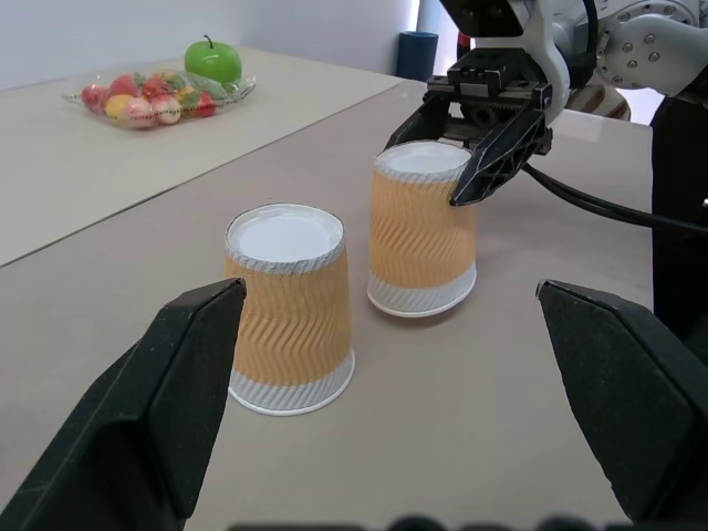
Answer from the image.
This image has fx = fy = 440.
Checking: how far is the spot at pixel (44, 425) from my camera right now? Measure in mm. The picture puts the spot at pixel (44, 425) at a depth of 202 millimeters.
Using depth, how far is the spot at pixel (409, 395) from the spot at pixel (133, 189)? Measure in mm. The actual distance between the spot at pixel (409, 395) and the spot at pixel (133, 189) is close to 310 millimeters.
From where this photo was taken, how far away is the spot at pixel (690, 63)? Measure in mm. As far as I can tell, the spot at pixel (690, 63) is 288 millimeters from the camera.
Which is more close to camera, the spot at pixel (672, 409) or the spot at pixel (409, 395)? Comparing the spot at pixel (672, 409) and the spot at pixel (409, 395), the smaller distance from the camera belongs to the spot at pixel (672, 409).
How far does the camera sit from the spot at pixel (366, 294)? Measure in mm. The distance between the lens and the spot at pixel (366, 294) is 287 millimeters.
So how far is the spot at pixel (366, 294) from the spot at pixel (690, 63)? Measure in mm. Between the spot at pixel (366, 294) and the spot at pixel (690, 63), the distance is 265 millimeters.
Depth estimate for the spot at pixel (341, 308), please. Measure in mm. The range from the camera to the spot at pixel (341, 308) is 209 millimeters.
